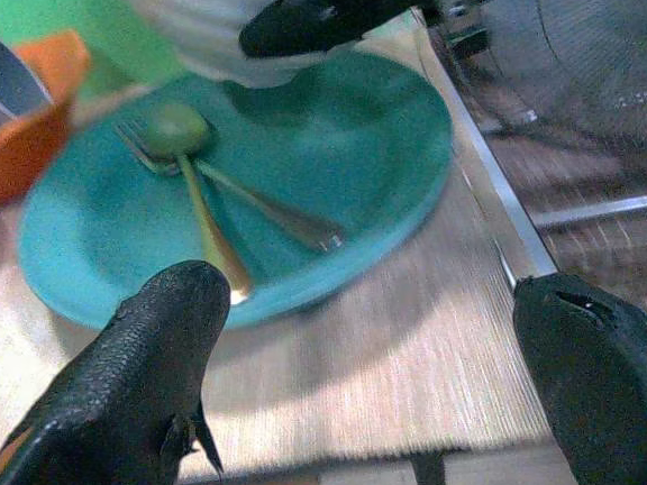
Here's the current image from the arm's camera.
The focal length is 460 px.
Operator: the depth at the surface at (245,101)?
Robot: About 11.5 inches
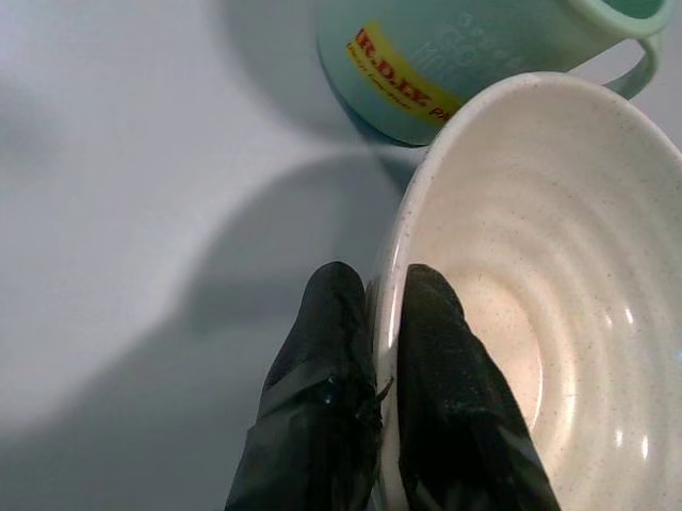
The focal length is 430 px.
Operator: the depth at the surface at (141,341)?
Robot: About 4.1 inches
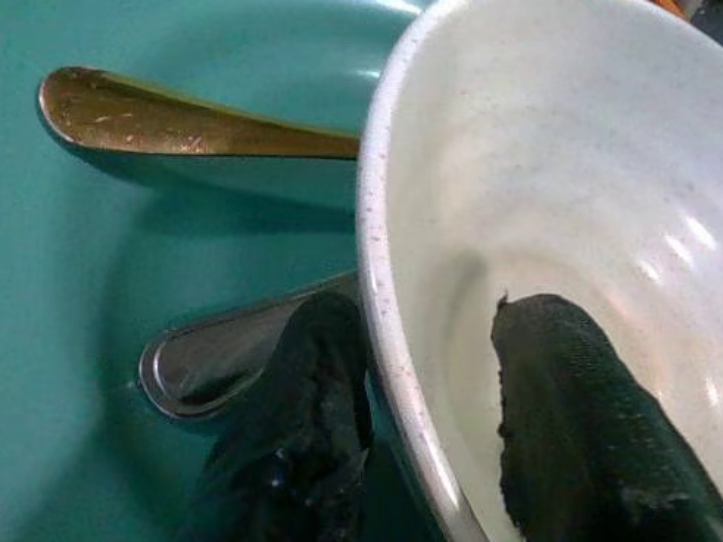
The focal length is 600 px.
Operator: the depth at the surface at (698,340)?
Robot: About 6.0 inches
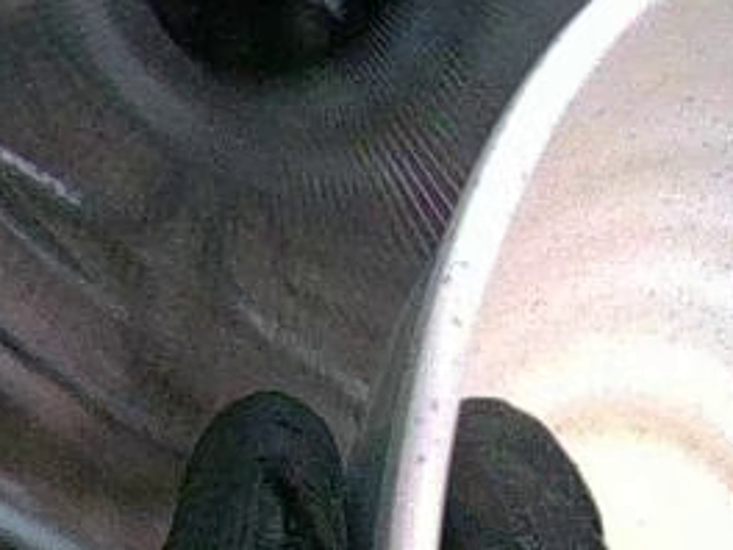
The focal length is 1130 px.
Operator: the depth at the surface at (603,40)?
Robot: About 3.6 inches
